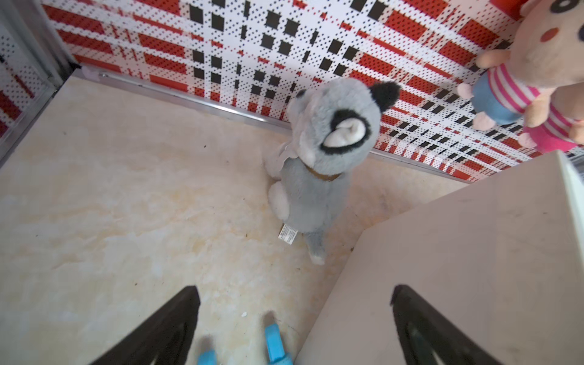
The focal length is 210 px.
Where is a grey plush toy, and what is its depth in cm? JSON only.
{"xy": [335, 113], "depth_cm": 21.3}
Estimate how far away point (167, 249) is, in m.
0.29
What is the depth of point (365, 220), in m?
0.43
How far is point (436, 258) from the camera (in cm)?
20.6
